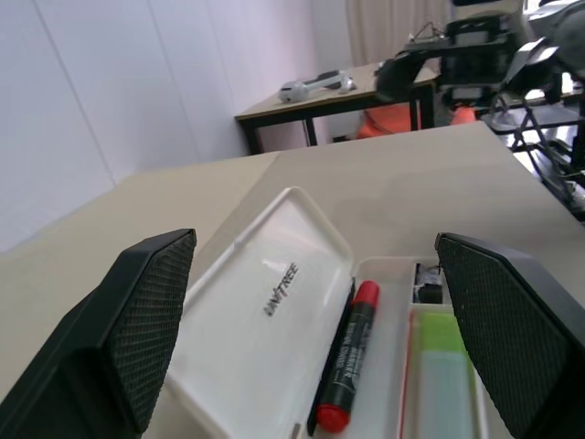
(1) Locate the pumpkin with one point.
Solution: This photo doesn't show any pumpkin.
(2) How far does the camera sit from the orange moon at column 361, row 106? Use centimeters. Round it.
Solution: I can't tell, because I don't see any orange moon.
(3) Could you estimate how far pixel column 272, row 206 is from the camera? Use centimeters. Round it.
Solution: 27 cm.
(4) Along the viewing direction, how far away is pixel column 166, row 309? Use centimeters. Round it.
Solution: 8 cm.
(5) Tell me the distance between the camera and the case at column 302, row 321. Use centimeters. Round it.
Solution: 25 cm.
